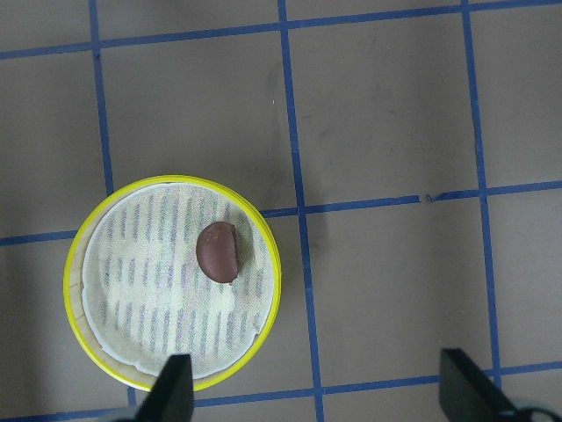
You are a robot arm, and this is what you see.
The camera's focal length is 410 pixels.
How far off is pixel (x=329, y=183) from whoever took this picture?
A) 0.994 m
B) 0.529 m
B
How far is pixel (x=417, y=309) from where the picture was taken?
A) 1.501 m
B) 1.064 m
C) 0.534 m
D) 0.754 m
C
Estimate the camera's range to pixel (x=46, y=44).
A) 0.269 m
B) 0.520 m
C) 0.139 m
B
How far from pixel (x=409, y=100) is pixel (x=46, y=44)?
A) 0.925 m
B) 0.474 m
B
